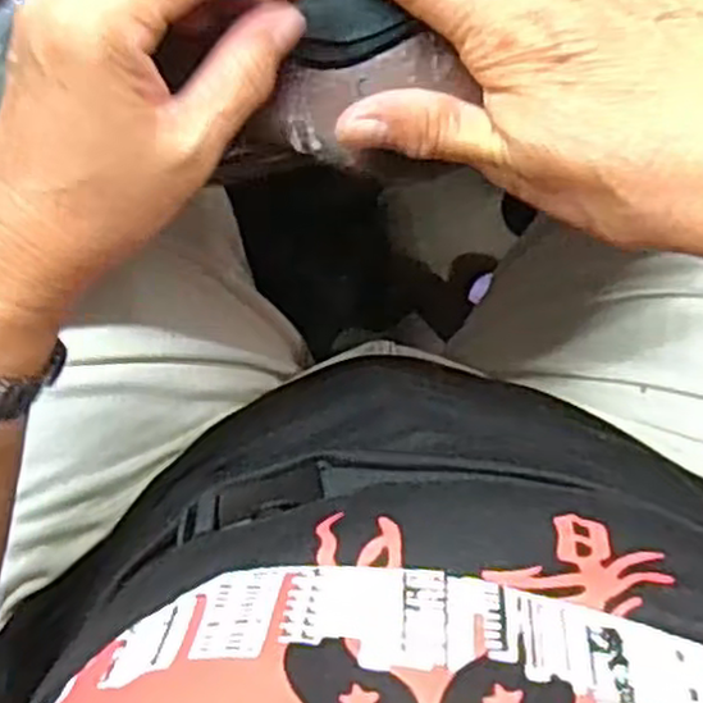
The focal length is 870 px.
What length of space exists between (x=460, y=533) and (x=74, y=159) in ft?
0.51

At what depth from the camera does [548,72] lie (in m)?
0.27

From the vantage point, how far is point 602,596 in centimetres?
25.7

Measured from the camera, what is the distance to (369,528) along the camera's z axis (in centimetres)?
27.6

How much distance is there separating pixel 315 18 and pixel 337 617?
188 millimetres

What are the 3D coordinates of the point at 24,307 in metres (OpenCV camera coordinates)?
(-0.100, -0.013, 0.253)

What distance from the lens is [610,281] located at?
456mm

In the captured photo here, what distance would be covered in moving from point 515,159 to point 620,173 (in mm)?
29

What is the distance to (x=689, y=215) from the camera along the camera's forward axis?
256 millimetres

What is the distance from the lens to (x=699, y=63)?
0.26 meters

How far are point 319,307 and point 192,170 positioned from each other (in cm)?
70.8

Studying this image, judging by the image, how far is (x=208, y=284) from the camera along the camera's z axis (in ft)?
1.44

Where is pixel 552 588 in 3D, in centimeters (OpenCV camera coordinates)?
(5.0, 6.1, 25.9)

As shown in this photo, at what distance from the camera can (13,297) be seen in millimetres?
248

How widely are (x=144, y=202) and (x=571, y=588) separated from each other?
0.516 ft

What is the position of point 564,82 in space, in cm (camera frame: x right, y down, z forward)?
(6.0, -8.0, 26.4)

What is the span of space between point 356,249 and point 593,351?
0.56 metres

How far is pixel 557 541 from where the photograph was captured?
0.27 m
